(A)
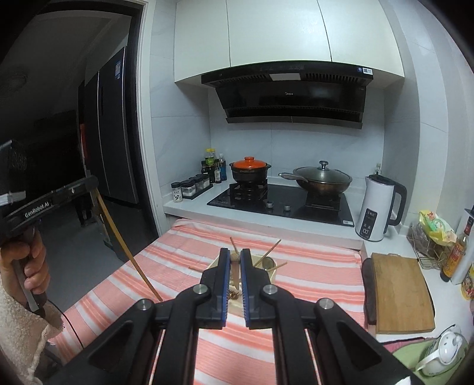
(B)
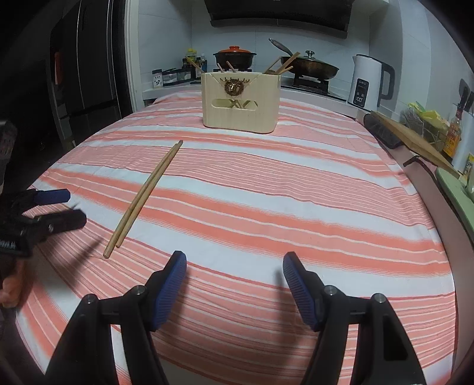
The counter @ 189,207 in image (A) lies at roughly 96.5 centimetres from the camera.
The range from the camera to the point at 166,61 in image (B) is 79.8 centimetres.
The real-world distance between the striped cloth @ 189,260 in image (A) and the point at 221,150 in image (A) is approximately 96.3 centimetres.
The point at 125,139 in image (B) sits 35.4 centimetres from the camera.
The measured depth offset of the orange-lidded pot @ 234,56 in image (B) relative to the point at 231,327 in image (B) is 62.3 centimetres.
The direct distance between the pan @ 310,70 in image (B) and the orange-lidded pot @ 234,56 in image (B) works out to 39.5 centimetres.
